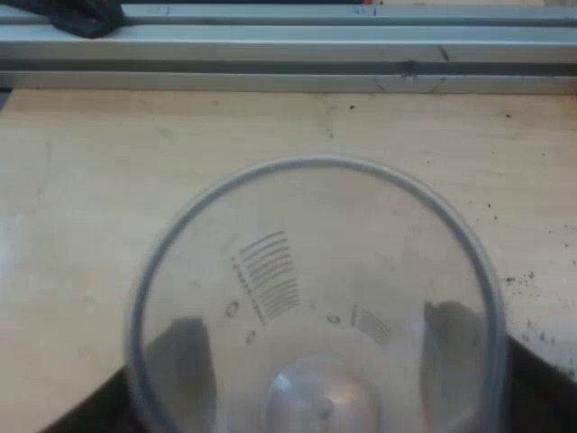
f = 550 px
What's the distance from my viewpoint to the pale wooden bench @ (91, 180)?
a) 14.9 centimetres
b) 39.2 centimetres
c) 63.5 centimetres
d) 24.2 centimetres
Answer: d
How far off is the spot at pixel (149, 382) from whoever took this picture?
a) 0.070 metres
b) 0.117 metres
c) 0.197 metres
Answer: a
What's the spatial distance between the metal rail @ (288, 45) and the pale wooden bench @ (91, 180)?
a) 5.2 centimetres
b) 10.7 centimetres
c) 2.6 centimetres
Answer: b
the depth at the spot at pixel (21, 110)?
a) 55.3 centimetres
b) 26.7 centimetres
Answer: b
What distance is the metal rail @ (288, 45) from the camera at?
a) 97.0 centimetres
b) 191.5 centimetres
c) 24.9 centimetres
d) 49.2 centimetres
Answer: c
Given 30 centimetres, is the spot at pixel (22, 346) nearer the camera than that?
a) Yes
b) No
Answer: a
